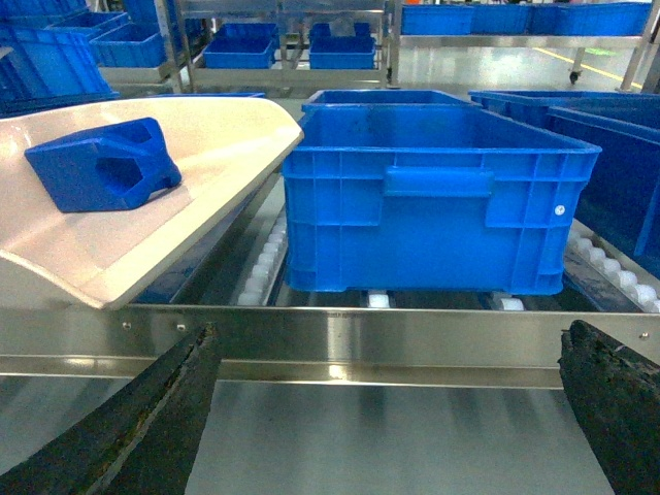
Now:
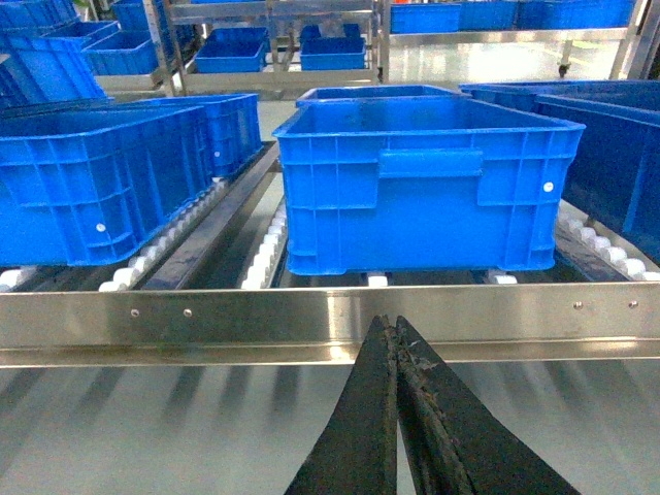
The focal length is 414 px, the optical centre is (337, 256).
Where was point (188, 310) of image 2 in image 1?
[181, 325]
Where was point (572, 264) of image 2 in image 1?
[581, 290]
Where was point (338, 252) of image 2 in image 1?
[339, 268]
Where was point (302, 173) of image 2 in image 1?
[304, 187]
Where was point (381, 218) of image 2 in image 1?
[384, 235]
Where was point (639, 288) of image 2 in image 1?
[652, 320]
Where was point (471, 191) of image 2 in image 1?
[480, 212]
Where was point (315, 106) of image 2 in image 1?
[321, 111]
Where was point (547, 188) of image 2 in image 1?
[558, 211]
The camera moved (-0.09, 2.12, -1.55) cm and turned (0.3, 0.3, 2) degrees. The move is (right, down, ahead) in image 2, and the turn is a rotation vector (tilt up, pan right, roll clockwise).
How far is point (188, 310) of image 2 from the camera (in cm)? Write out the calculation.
Same point in image 1: (181, 325)
Lens distortion: small
Corrected for the turn = (181, 325) rotated by (-0.3, -0.3, -2) degrees = (181, 333)
Disparity in y = 333 - 310 = 23 px
Pixels from centre = 333 - 256 = 77 px
Depth = (focal length × move down - pixels from centre × move ahead) / disparity = (414 × 2.12 - 77 × (-1.55)) / 23 = (877.68 - (-119.35)) / 23 = 997.03 / 23 = 43.3 cm
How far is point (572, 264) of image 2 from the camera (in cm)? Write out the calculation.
Same point in image 1: (581, 290)
Lens distortion: small
Corrected for the turn = (581, 290) rotated by (-0.3, -0.3, -2) degrees = (579, 284)
Disparity in y = 284 - 264 = 20 px
Pixels from centre = 284 - 256 = 28 px
Depth = (focal length × move down - pixels from centre × move ahead) / disparity = (414 × 2.12 - 28 × (-1.55)) / 20 = (877.68 - (-43.4)) / 20 = 921.08 / 20 = 46.1 cm
